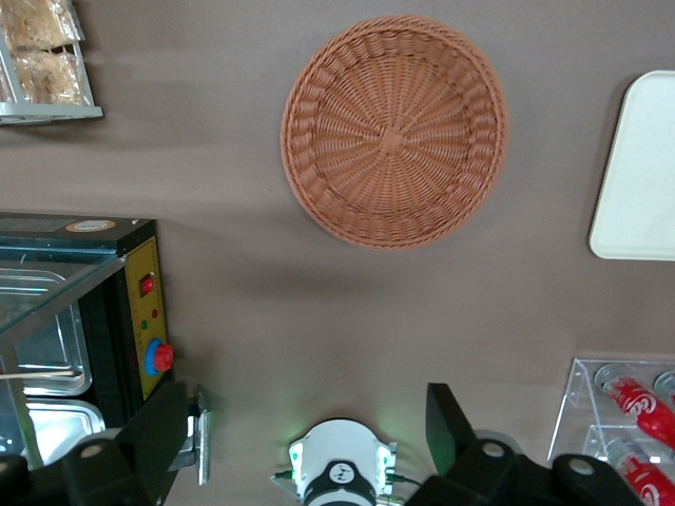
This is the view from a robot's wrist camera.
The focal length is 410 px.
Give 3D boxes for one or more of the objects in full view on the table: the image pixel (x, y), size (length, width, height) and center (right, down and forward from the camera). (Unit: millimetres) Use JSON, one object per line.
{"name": "round wicker basket", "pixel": [393, 134], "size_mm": [284, 282, 61], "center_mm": [74, -152, 558]}

